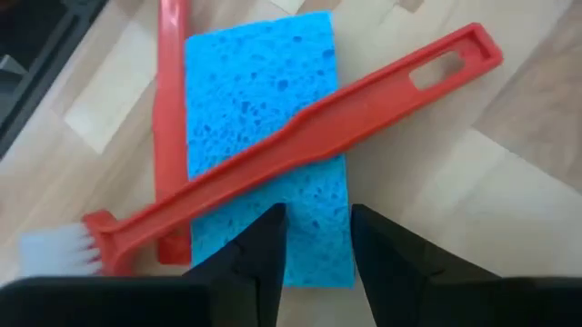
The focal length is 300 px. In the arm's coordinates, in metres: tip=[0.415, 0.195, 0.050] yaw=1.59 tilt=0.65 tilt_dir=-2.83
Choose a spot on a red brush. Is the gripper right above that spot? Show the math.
Red brush: pixel (300, 150)
Going straight down, the gripper lands at: (319, 214)
Offset right in the image ≈ -0.006 m
Offset up in the image ≈ 0.021 m
Image right, in the arm's axes = (cos(yaw), sin(yaw)) = (cos(1.59), sin(1.59)) = (-0.019, 1.000)
Image up, in the arm's axes = (-sin(yaw), cos(yaw)) = (-1.000, -0.019)
Move = offset right × image right + offset up × image up = -0.006 × (-0.019, 1.000) + 0.021 × (-1.000, -0.019) = (-0.021, -0.006) m
Goal = tip + move = (0.415, 0.195) + (-0.021, -0.006) = (0.394, 0.189) m
Distance to move = √((-0.021)² + (-0.006)²) = 0.022 m
Lined up (within 0.02 m)? 0.022 ≥ 0.02, so no
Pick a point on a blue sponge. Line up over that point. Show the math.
Blue sponge: pixel (264, 109)
Going straight down, the gripper lands at: (319, 214)
Offset right in the image ≈ -0.019 m
Offset up in the image ≈ 0.038 m
Image right, in the arm's axes = (cos(yaw), sin(yaw)) = (cos(1.59), sin(1.59)) = (-0.019, 1.000)
Image up, in the arm's axes = (-sin(yaw), cos(yaw)) = (-1.000, -0.019)
Move = offset right × image right + offset up × image up = -0.019 × (-0.019, 1.000) + 0.038 × (-1.000, -0.019) = (-0.038, -0.020) m
Goal = tip + move = (0.415, 0.195) + (-0.038, -0.020) = (0.377, 0.175) m
Distance to move = √((-0.038)² + (-0.020)²) = 0.043 m
Lined up to begin with (within 0.02 m)? 0.043 ≥ 0.02, so no
